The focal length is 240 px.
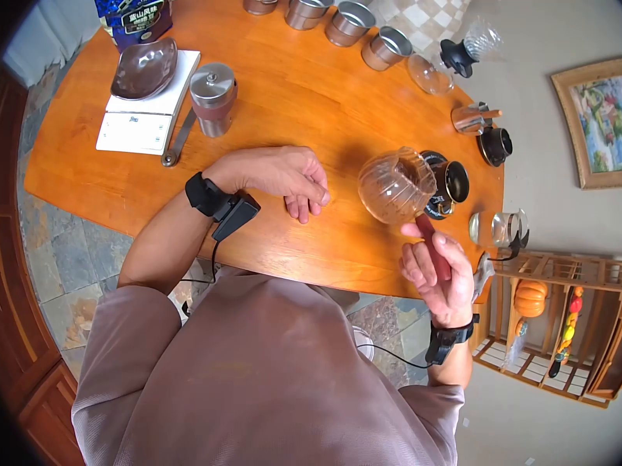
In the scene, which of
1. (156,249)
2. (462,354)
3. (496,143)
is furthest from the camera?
(496,143)

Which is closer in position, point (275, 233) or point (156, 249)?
point (156, 249)

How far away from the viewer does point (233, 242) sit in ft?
1.101

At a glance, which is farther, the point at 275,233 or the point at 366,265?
the point at 366,265

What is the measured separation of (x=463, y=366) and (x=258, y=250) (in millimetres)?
385

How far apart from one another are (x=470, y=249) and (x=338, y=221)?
0.386 meters

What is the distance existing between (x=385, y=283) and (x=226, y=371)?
0.328m

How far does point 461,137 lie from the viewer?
1.588 feet

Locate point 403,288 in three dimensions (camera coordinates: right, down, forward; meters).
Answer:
(0.179, 0.110, 0.436)

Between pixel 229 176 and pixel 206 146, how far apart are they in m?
0.106

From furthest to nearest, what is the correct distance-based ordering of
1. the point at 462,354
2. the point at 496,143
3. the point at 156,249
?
the point at 496,143 > the point at 462,354 > the point at 156,249

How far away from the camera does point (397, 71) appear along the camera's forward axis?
417mm

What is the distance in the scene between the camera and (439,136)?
45.8cm

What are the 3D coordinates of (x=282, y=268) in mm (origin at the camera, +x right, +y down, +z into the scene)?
(-44, 54, 361)

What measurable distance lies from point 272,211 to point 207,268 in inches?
10.21

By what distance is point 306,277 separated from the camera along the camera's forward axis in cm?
37.4

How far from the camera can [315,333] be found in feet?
0.967

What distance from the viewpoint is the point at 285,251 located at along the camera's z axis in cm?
36.2

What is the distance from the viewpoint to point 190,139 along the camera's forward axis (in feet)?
0.991

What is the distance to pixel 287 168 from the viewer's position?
27.4 centimetres

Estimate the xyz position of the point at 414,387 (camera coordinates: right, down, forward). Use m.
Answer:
(0.176, 0.277, 0.328)

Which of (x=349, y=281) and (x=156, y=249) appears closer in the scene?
(x=156, y=249)

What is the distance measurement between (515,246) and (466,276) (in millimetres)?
310
